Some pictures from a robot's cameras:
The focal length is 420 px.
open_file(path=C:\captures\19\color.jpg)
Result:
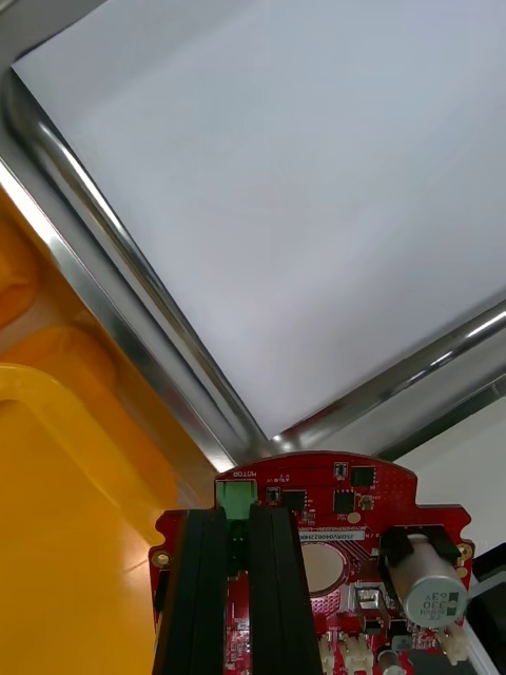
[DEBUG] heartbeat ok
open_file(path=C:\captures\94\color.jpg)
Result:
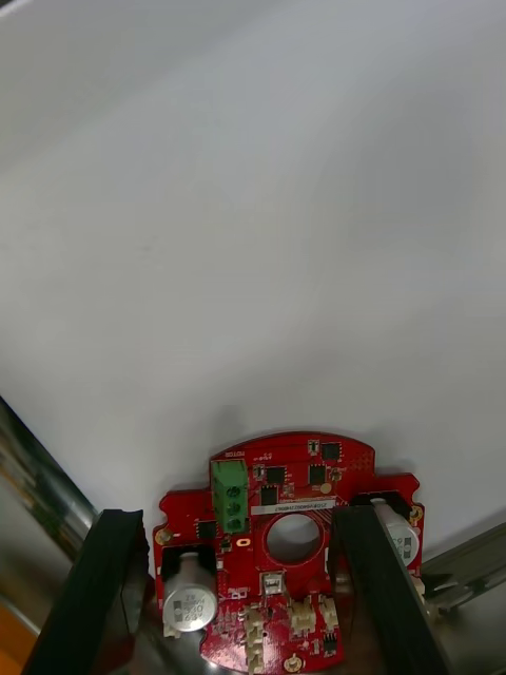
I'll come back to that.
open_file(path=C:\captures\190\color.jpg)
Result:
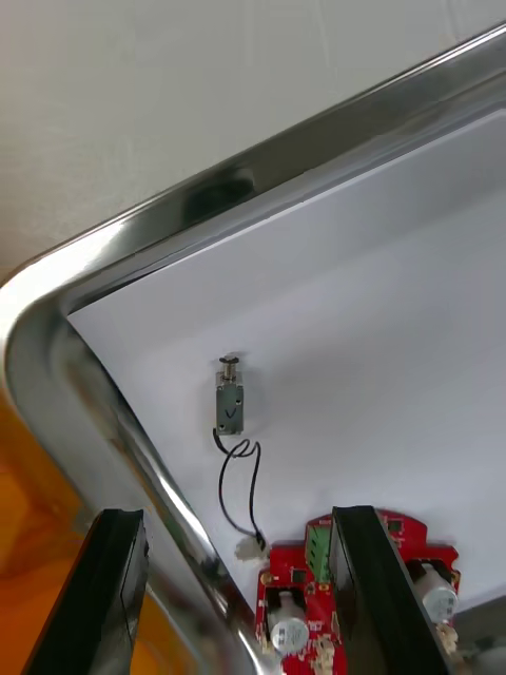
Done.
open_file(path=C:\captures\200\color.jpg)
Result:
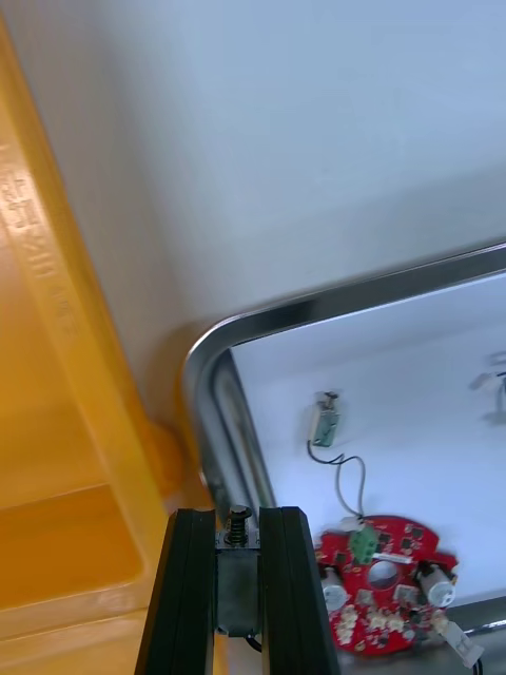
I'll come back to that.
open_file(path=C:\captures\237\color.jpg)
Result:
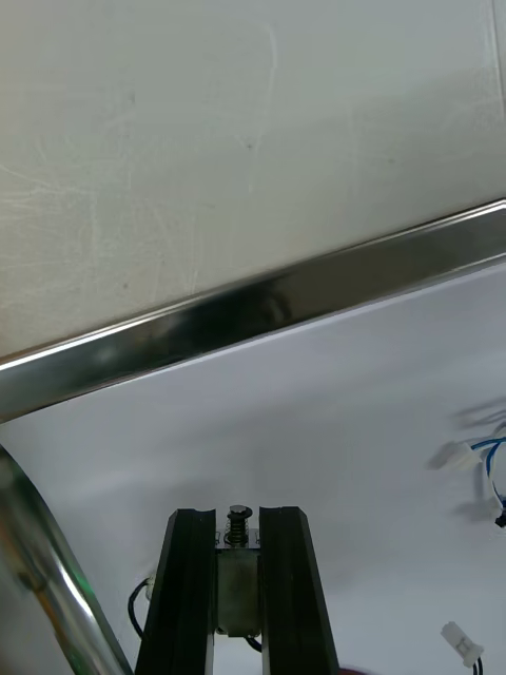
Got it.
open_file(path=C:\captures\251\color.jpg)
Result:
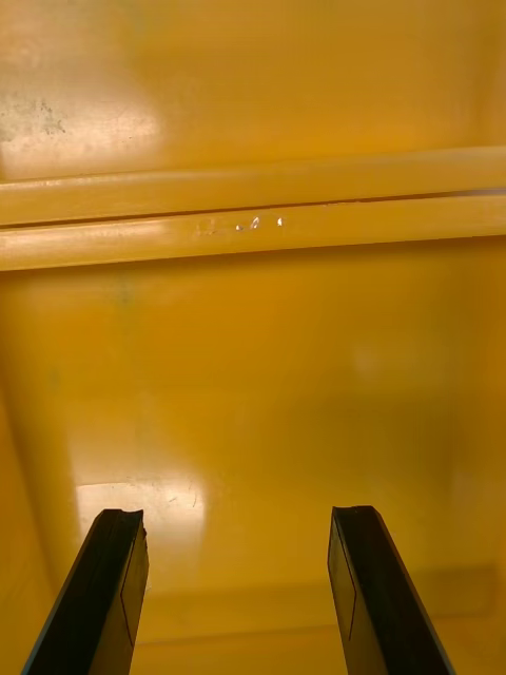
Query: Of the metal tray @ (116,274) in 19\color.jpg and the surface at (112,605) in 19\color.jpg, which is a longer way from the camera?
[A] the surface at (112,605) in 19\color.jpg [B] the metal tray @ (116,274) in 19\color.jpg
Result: [A]
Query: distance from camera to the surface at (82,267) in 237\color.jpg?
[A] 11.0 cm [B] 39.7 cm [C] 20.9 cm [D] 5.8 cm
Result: [A]
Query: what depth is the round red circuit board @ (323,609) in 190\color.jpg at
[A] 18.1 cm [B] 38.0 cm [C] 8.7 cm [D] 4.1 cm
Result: [A]
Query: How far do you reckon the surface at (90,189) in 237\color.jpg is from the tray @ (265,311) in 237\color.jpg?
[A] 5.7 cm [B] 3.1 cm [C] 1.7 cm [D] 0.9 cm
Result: [A]
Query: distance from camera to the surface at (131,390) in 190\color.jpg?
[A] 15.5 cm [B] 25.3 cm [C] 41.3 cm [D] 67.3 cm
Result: [A]
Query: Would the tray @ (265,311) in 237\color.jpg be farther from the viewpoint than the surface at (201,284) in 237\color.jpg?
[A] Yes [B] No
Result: [B]
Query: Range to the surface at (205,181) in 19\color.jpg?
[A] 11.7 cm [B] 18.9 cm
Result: [B]
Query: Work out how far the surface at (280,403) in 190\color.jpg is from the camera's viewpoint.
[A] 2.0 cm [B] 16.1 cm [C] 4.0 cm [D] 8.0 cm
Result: [B]
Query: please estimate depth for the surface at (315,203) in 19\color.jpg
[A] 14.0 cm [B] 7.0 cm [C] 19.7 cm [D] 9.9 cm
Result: [C]
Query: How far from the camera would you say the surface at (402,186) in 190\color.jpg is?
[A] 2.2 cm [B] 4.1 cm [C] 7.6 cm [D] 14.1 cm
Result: [D]
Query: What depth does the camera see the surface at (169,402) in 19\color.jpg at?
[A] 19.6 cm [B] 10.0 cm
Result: [A]
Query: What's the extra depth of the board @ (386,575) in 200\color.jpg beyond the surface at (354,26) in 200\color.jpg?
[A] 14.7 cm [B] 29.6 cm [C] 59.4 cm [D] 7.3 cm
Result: [D]
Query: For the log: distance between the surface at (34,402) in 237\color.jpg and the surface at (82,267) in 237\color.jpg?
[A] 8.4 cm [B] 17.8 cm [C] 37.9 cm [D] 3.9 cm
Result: [D]
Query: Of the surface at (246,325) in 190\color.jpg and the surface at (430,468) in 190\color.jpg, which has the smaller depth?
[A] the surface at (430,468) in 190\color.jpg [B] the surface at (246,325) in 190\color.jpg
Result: [B]
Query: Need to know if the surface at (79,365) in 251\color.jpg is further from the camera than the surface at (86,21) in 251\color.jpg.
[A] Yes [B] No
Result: [A]
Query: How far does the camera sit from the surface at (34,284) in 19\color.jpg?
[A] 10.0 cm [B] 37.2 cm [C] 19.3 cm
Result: [C]
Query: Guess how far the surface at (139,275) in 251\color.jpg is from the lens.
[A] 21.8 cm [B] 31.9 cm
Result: [A]
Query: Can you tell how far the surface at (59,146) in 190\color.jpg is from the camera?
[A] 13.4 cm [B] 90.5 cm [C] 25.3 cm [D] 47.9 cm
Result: [A]
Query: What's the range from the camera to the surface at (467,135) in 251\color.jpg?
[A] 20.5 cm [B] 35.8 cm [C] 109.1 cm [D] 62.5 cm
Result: [A]
